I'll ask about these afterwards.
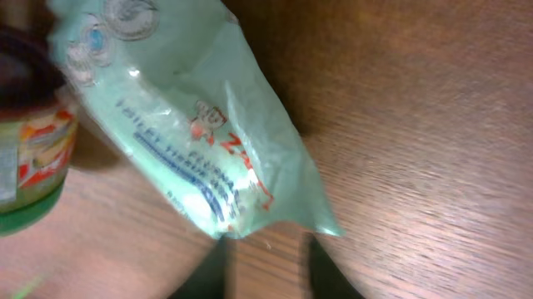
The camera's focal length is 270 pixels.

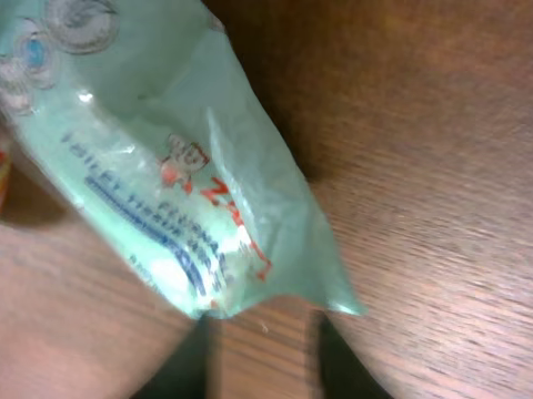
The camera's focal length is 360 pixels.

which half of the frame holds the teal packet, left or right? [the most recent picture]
left
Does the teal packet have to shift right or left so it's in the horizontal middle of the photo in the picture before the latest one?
right
